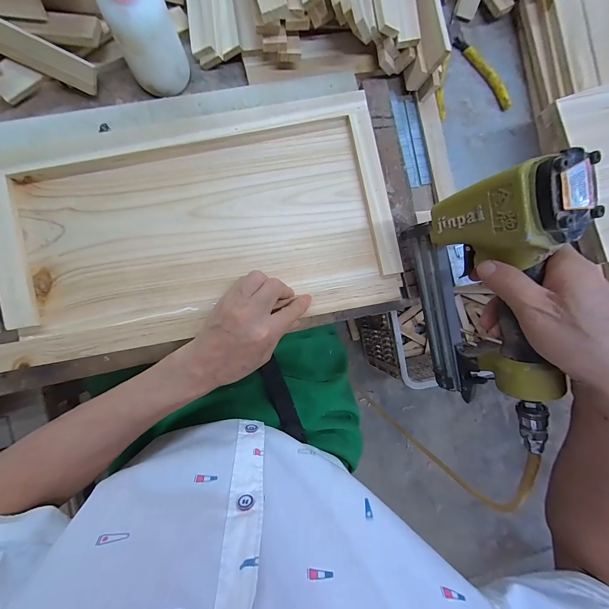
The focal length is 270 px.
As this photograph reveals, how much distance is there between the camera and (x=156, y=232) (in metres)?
0.307

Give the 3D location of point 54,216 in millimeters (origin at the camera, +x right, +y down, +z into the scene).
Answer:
(-267, -94, 293)

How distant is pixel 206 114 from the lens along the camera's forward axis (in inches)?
12.33

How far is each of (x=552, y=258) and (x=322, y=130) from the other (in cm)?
28.2

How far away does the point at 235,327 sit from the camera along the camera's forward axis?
0.252 metres

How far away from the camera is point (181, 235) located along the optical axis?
1.022ft

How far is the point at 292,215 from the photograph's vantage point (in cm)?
32.9

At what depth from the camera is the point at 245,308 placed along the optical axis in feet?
0.839

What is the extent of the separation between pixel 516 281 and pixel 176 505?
0.983ft

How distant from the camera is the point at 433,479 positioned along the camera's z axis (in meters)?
1.043

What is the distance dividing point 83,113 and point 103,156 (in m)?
0.052

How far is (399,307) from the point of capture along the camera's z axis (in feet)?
1.178

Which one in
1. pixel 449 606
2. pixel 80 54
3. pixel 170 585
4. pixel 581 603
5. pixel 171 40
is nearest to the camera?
pixel 170 585

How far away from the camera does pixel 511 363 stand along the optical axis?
0.240 meters

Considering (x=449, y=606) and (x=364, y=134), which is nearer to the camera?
(x=449, y=606)

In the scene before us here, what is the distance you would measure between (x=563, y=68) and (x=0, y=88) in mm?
670

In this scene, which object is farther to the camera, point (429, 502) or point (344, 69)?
point (429, 502)

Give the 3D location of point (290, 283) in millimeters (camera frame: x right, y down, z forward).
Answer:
(-17, -25, 331)

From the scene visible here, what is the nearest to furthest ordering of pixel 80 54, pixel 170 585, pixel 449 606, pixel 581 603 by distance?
pixel 170 585, pixel 449 606, pixel 581 603, pixel 80 54

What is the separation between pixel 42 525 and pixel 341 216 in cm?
39.4

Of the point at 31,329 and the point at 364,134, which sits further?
the point at 364,134

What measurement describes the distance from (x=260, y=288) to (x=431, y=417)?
3.524 feet

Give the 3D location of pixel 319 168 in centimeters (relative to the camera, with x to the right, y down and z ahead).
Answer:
(1.9, -16.9, 34.1)
